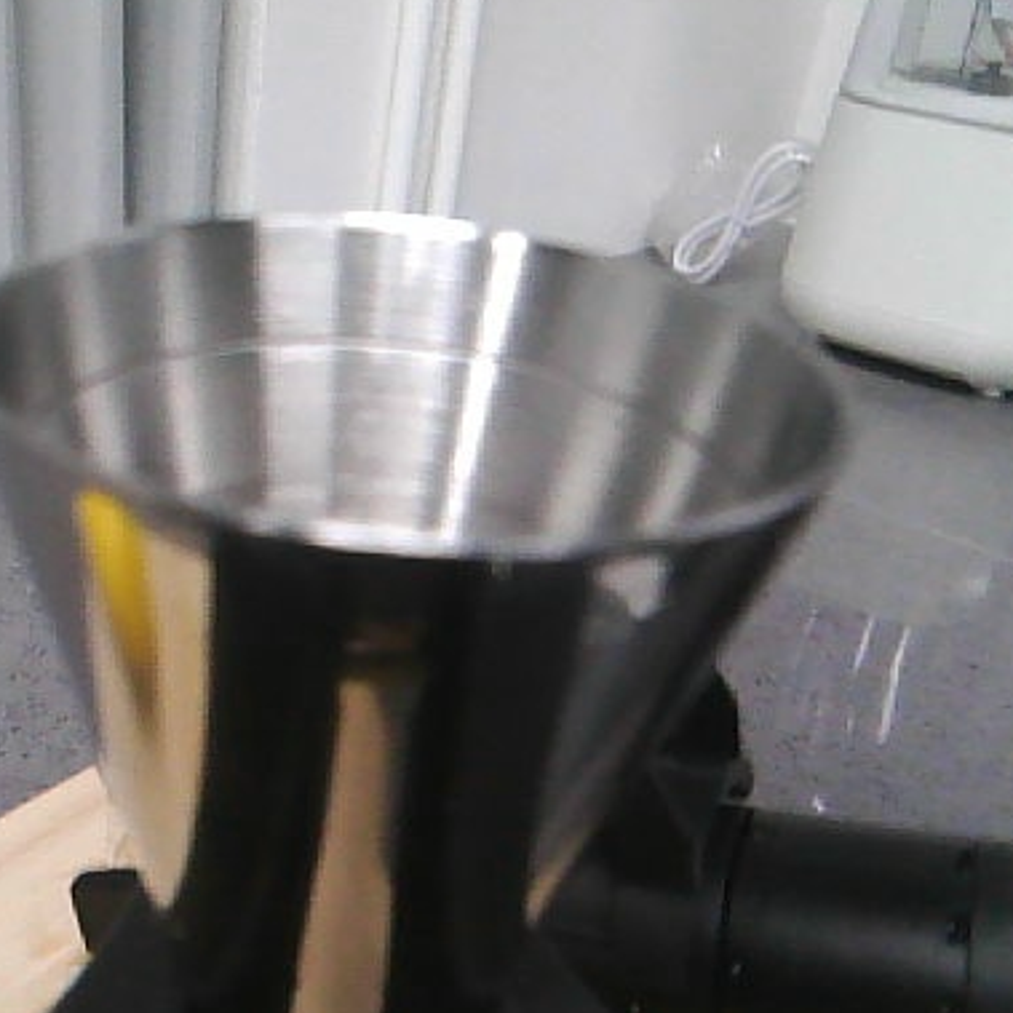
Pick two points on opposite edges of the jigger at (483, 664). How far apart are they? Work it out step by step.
True size ≈ 3.8 cm
Edge pixels: (104, 782), (760, 579)
Size in pixels = sqrt((760 - 104)^2 + (782 - 579)^2) = 687 px
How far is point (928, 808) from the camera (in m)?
0.460
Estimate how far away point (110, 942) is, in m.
0.089
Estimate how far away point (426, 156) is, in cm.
84.5
